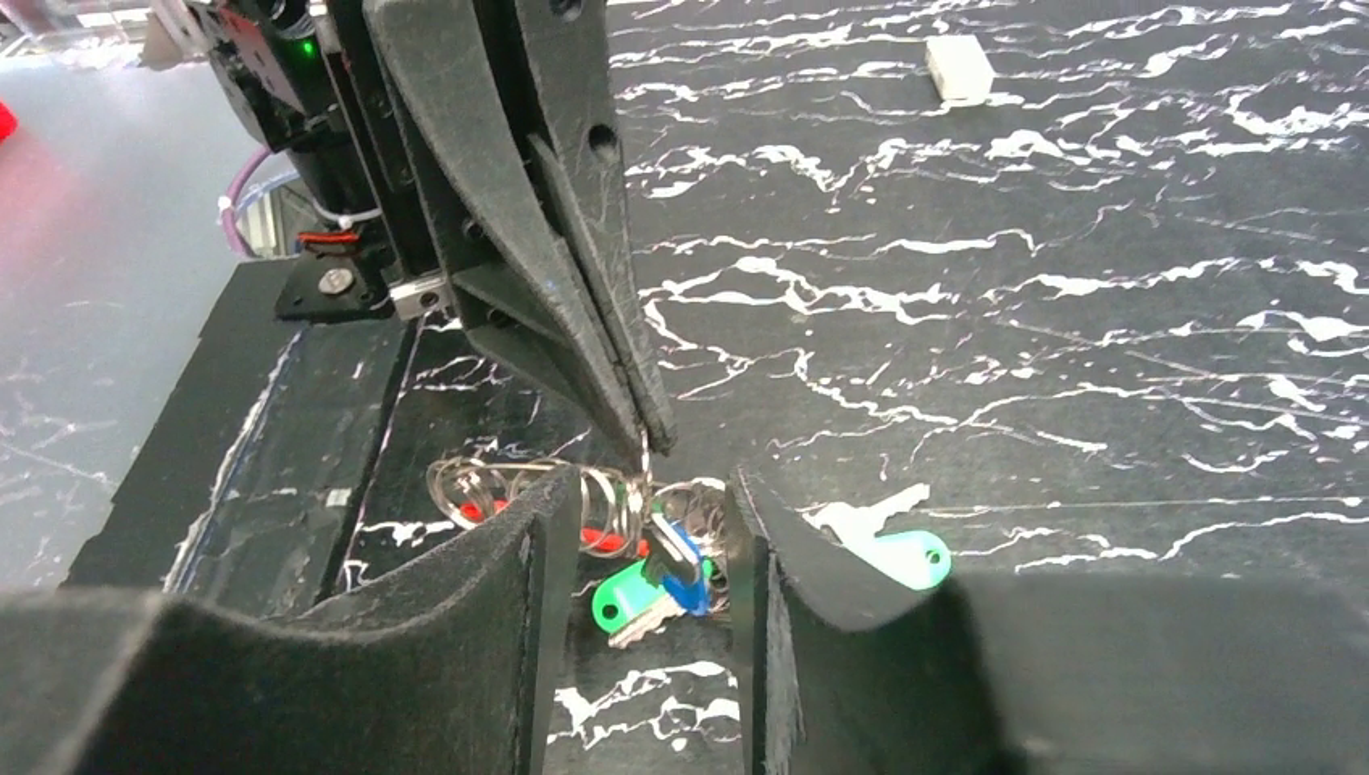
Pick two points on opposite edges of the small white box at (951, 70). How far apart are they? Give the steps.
Physical span ≈ 4.0 cm
Edge pixels: (930, 70), (992, 70)
Span in pixels = 992 - 930 = 62 px
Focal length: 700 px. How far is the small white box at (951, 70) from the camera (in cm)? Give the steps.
Depth = focal length · physical span / span in pixels = 700 · 4.0 / 62 = 45.2 cm
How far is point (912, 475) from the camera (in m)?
0.30
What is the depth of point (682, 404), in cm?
33.3
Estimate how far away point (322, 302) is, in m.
0.39
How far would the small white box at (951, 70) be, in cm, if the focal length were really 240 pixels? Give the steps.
Depth = focal length · physical span / span in pixels = 240 · 4.0 / 62 = 15.5 cm
